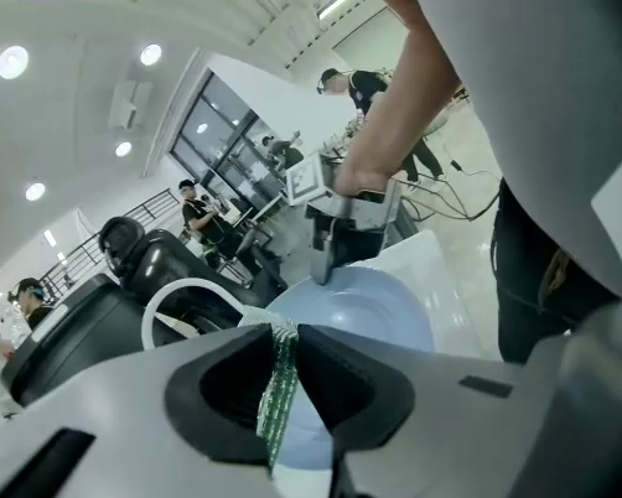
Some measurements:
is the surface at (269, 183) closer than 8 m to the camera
yes
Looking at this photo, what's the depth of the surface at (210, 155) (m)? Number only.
4.88
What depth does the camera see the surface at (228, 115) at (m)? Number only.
4.12
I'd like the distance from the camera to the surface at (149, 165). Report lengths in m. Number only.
4.38
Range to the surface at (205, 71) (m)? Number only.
3.03
